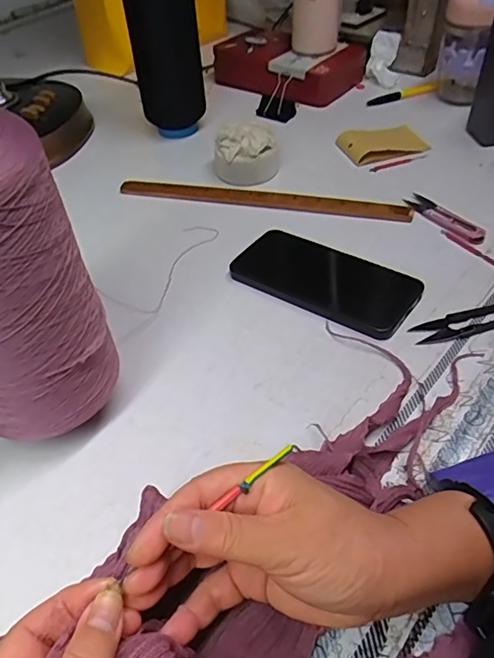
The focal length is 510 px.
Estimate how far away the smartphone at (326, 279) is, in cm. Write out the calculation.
Opposite edges: (245, 249), (409, 315)
Real size across the view ≈ 15.9 cm
Size in pixels = √((409 − 245)² + (315 − 249)²) = 177 px
Distance = focal length × real size ÷ size in pixels = 510 × 15.9 ÷ 177 = 45.8 cm
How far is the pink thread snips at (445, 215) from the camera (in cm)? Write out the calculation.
Opposite edges: (405, 199), (483, 241)
Real size across the view ≈ 8.8 cm
Size in pixels = √((483 − 405)² + (241 − 199)²) = 89 px
Distance = focal length × real size ÷ size in pixels = 510 × 8.8 ÷ 89 = 50.4 cm
